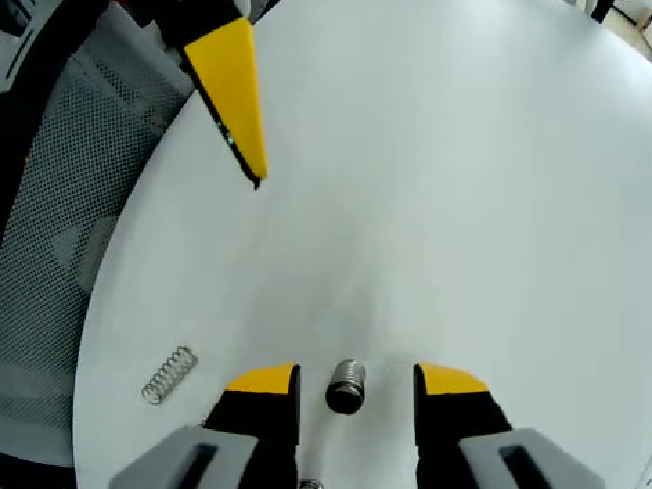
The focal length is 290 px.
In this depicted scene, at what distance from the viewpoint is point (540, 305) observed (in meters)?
0.148

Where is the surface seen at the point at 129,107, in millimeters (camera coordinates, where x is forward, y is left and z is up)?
(194, 179, 116)

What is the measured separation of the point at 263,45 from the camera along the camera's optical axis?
229 mm

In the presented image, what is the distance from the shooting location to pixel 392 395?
0.482 feet

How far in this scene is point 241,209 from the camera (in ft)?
0.606

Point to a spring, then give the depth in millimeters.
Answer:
[348,385], 102 millimeters

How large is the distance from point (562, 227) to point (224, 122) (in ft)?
0.706

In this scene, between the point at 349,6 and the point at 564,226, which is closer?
the point at 564,226

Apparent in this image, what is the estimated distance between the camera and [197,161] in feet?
0.654

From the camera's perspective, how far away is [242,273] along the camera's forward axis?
174 mm

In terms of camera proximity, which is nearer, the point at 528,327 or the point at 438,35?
the point at 528,327

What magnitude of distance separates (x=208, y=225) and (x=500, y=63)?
0.290 meters

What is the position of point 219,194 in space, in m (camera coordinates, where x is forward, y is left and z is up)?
(0.190, 0.074, 0.033)

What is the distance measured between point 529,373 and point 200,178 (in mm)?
260

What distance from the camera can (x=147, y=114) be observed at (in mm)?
209

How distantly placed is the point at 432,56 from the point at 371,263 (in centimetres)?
19.4

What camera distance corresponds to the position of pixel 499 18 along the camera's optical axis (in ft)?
0.727

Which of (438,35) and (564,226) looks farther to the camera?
(438,35)
